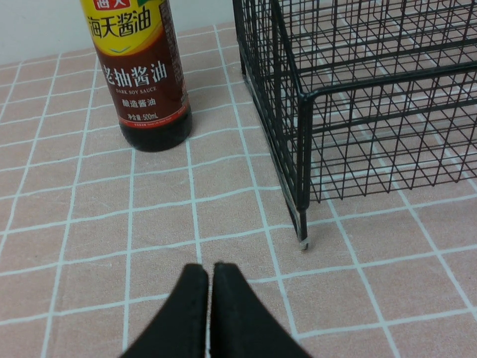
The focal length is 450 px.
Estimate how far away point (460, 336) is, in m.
0.232
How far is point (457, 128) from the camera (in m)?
0.344
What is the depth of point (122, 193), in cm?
35.3
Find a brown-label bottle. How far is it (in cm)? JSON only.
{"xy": [131, 28], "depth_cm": 30.2}
